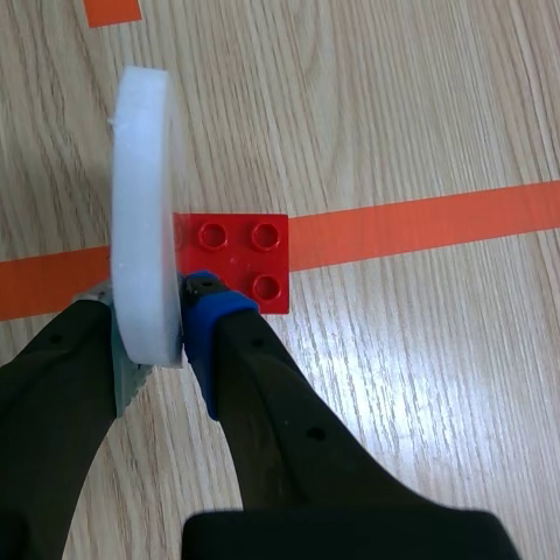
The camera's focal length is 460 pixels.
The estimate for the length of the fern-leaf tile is 6.2 centimetres.
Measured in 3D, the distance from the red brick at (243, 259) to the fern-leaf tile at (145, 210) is 8.2 centimetres.
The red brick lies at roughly 16.4 centimetres from the camera.
